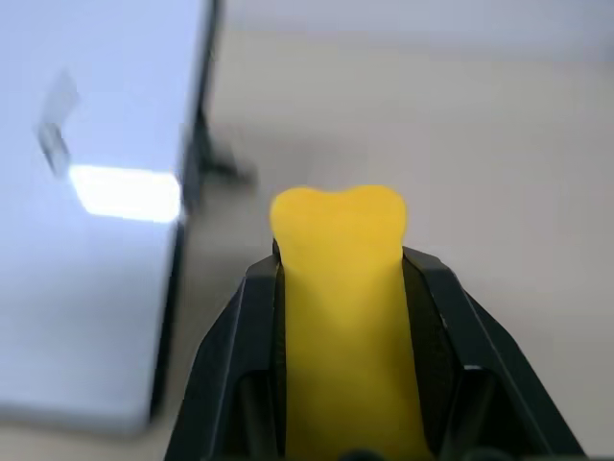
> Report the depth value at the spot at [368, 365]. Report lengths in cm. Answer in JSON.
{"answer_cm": 7.8}
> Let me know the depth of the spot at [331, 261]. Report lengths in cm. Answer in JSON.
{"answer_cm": 8.8}
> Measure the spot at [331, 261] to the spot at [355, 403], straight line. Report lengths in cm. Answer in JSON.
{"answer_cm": 3.0}
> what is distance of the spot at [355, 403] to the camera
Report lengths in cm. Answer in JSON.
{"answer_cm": 7.5}
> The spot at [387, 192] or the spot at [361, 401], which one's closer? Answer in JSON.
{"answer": "spot at [361, 401]"}
